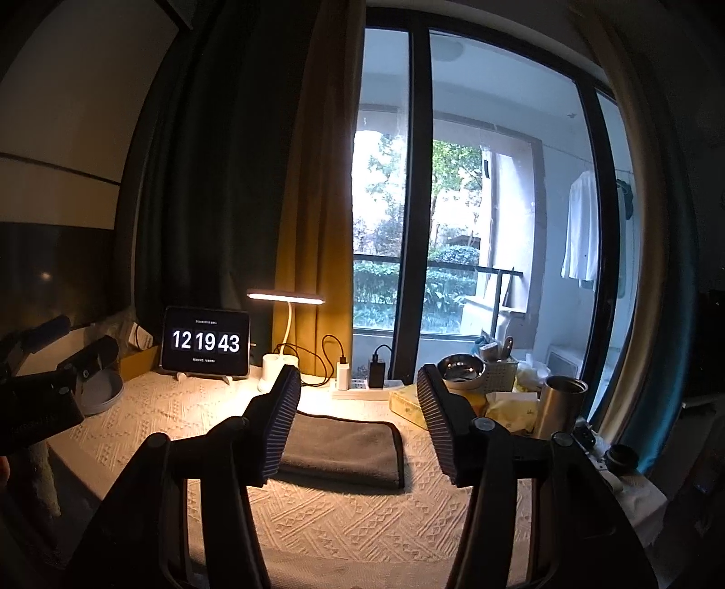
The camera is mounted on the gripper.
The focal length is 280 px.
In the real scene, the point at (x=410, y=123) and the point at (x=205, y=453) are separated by 37.3 inches, point to point.
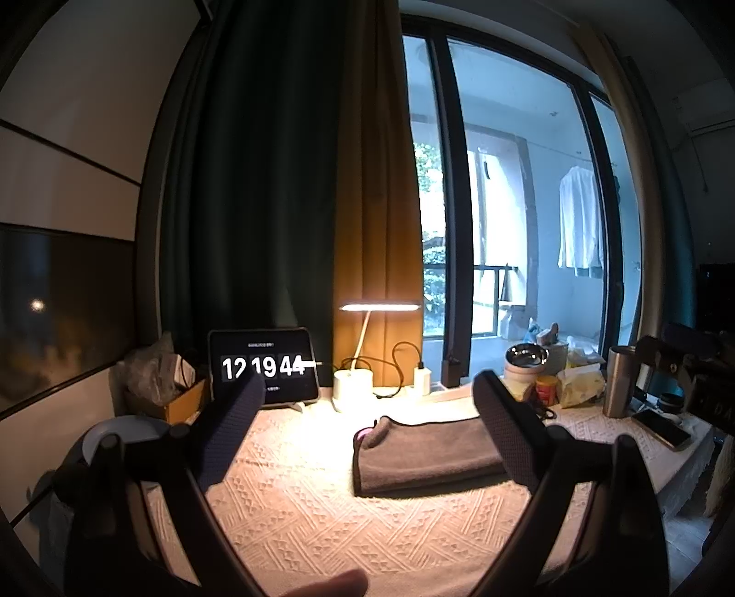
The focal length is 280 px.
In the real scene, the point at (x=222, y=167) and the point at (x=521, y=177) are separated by 99.8 inches, point to point.
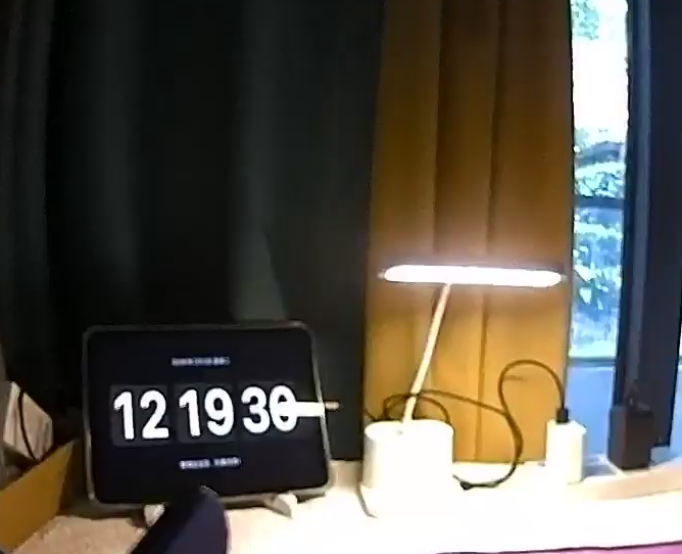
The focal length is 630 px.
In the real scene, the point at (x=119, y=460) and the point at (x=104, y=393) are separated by 2.7 inches, point to point.
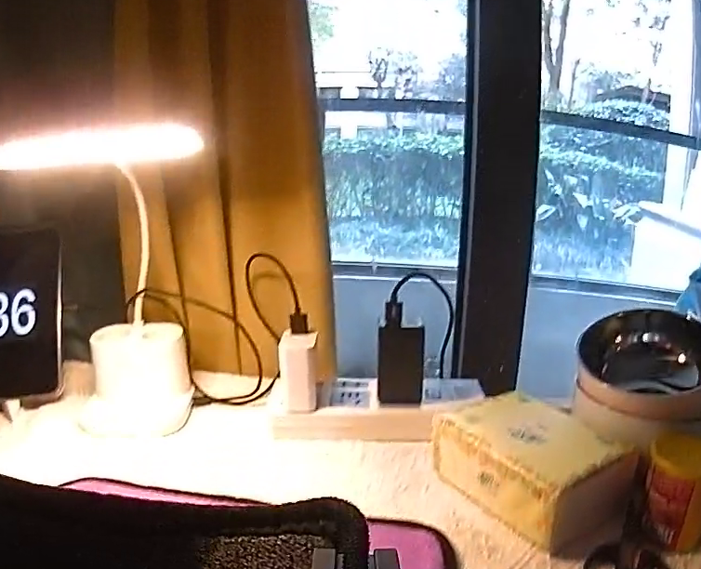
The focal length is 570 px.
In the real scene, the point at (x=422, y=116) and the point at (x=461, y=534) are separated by 73.9 inches, point to point.
